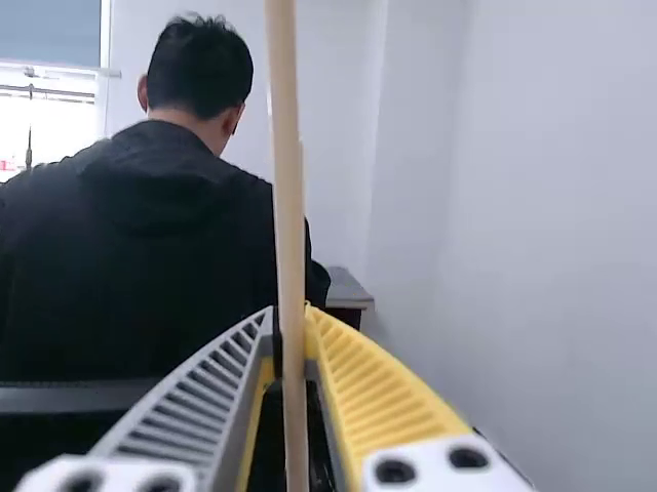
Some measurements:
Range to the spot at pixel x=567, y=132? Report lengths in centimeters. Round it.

94 centimeters

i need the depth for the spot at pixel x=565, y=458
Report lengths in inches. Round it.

36 inches

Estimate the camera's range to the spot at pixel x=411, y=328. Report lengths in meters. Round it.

1.45 meters

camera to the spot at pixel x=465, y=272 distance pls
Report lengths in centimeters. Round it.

123 centimeters

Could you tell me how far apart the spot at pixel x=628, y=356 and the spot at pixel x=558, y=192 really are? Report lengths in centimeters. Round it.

34 centimeters

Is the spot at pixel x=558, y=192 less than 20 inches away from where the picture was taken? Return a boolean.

False

